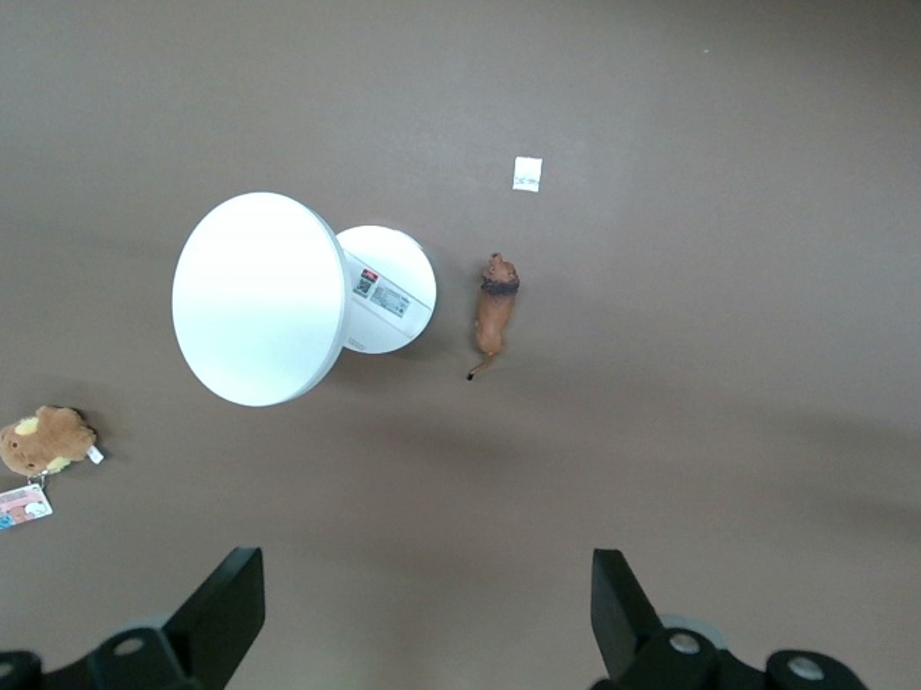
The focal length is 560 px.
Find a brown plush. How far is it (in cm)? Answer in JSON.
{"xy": [52, 439], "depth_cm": 54.3}
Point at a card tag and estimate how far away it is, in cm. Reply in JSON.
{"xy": [23, 503], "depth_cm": 58.4}
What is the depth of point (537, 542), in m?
0.60
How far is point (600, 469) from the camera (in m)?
0.58
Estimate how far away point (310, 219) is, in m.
0.29
